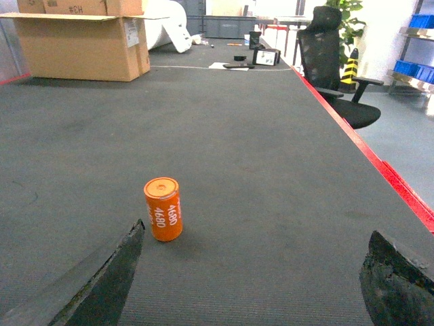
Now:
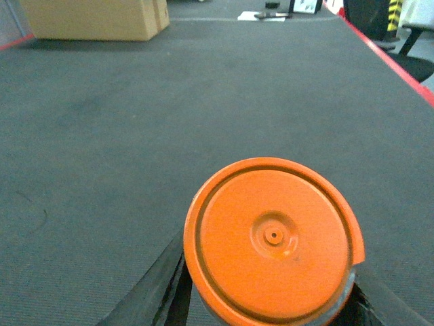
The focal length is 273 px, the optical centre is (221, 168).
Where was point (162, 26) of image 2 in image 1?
[143, 71]
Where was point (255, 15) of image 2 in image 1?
[223, 65]
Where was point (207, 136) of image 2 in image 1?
[168, 148]
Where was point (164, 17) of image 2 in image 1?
[145, 64]
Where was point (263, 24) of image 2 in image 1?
[229, 72]
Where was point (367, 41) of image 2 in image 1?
[309, 87]
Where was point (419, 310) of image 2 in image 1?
[294, 243]
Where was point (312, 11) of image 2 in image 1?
[272, 64]
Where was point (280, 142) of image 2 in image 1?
[224, 152]
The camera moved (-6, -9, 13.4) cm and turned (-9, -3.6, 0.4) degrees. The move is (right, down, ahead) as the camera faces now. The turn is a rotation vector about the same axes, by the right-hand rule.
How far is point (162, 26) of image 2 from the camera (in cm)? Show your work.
Match in image 1: (143, 71)
Lens distortion: small
Corrected for the turn = (143, 71) rotated by (9, 3.6, -0.4) degrees = (156, 22)
Disparity in x = 156 − 162 = -6 px, too small to triangulate
Depth ≈ 109.0 cm
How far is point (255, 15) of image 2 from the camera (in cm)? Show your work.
Match in image 1: (223, 65)
Lens distortion: small
Corrected for the turn = (223, 65) rotated by (9, 3.6, -0.4) degrees = (240, 12)
Disparity in x = 240 − 255 = -15 px
Pixels from centre = 240 − 221 = 19 px
Depth = (focal length × move right − pixels from centre × move ahead) ÷ disparity = (273 × (-6) − 19 × 13.4) ÷ (-15) = (-1638 − 254.6) ÷ (-15) = -1892.6 ÷ (-15) = 126.2 cm
